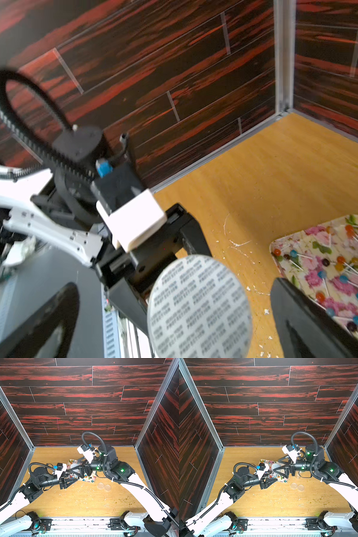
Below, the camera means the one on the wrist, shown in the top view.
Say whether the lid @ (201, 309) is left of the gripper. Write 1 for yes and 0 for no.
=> 0
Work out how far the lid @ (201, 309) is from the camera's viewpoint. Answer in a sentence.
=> In camera coordinates, the lid @ (201, 309) has a depth of 102mm.
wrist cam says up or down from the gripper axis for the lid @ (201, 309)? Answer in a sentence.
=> To line up on the lid @ (201, 309), the camera view shows the gripper should go down.
